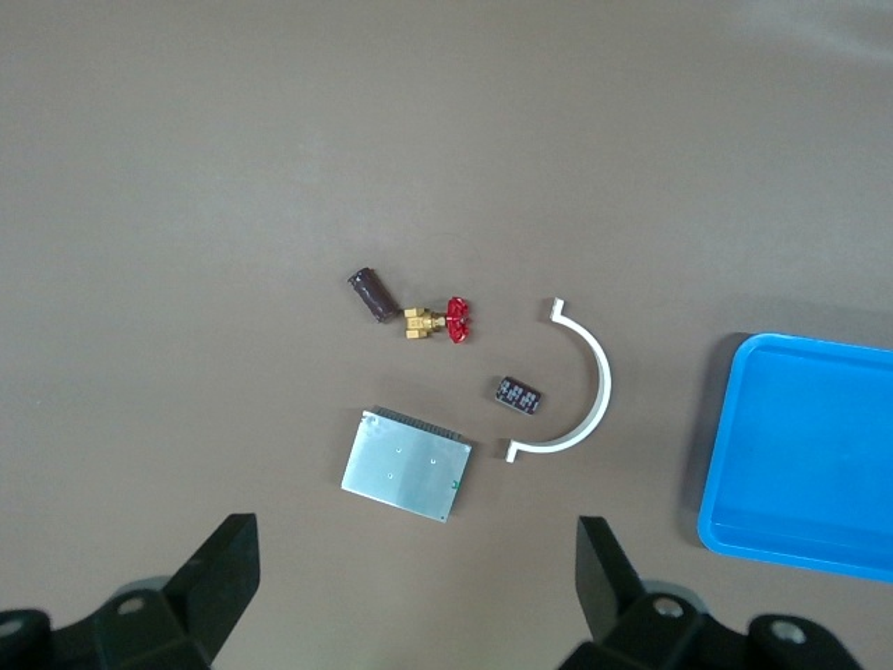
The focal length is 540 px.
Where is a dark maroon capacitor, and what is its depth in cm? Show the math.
Position in the image: (367, 285)
Opposite edges: (357, 271), (391, 317)
Span in the image = sqrt((391 - 357)^2 + (317 - 271)^2) = 57 px
Actual span ≈ 6.5 cm
Depth = focal length * actual span / span in the image = 540 * 6.5 / 57 = 61.6 cm
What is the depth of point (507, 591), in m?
0.674
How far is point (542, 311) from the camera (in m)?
0.633
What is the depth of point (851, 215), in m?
0.604
